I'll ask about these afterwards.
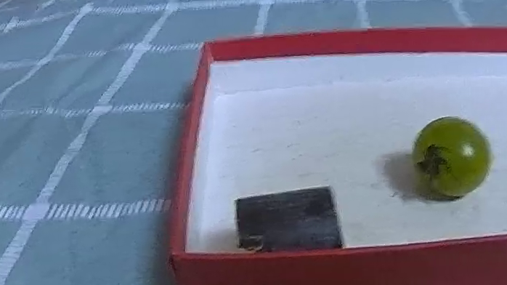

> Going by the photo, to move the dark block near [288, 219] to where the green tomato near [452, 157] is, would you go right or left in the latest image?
right
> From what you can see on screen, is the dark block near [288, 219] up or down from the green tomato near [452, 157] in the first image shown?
down
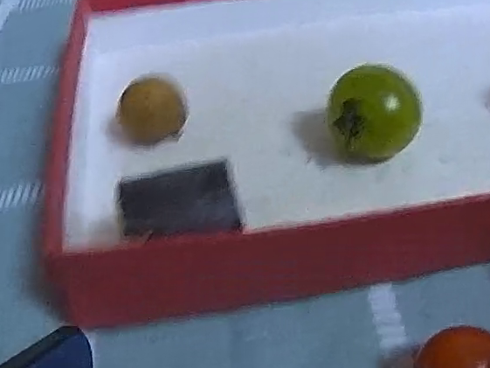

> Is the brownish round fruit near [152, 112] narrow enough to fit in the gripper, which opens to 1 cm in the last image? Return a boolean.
false
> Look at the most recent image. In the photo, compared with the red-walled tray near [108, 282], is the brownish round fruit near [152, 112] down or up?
up
